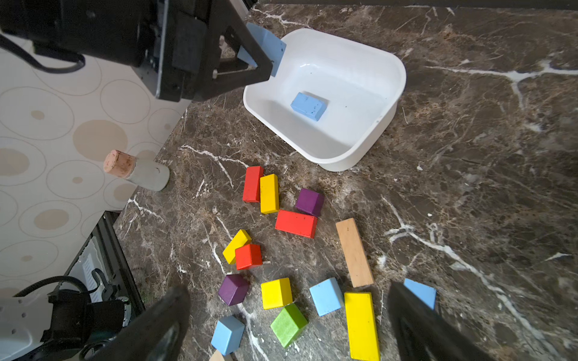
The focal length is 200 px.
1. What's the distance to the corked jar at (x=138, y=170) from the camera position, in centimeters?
44.3
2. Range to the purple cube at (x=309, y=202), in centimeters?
28.6
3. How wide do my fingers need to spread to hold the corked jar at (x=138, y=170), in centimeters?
5.4
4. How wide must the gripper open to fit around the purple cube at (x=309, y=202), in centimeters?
3.7
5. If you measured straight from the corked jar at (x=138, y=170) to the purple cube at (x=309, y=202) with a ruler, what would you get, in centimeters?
39.4
